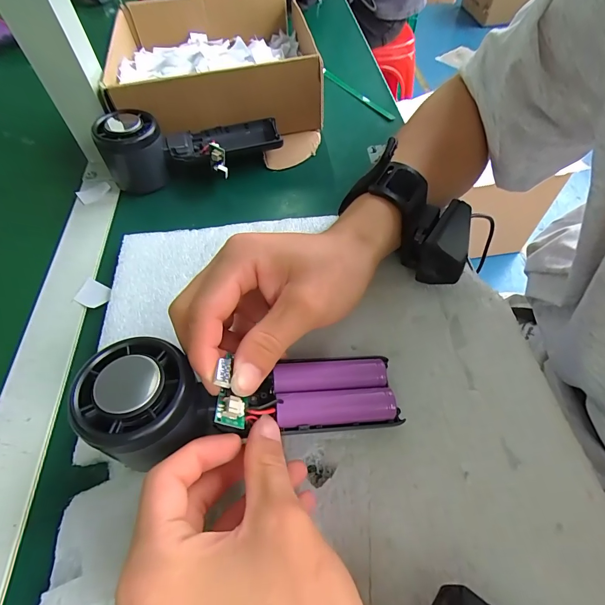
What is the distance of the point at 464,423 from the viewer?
0.21 m

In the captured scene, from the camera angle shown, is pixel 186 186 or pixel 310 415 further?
pixel 186 186

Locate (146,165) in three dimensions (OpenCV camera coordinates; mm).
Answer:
(-140, -123, 323)

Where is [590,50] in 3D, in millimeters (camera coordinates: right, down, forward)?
(169, -149, 212)

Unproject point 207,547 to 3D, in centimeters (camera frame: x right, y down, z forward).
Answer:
(-3.3, 8.4, 12.4)

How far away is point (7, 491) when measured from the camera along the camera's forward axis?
204 mm

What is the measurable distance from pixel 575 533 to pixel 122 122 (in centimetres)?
44.4

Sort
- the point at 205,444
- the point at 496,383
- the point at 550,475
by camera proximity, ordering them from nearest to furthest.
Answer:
the point at 205,444, the point at 550,475, the point at 496,383

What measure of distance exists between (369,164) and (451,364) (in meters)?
0.23

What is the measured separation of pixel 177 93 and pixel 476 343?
32.6 cm

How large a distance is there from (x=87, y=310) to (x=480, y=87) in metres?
0.34

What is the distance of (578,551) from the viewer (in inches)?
6.75

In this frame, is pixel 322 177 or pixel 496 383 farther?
pixel 322 177

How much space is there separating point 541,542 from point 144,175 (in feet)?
1.25

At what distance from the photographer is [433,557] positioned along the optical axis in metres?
0.17

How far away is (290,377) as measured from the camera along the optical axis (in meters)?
0.20

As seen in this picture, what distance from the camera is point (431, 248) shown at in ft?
0.77

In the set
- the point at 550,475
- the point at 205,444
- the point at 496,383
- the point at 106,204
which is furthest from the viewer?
the point at 106,204

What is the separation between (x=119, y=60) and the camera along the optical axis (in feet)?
1.25

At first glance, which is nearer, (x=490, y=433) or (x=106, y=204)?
(x=490, y=433)

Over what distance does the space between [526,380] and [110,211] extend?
1.190 feet

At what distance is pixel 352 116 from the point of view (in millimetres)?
409

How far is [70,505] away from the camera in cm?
19.1
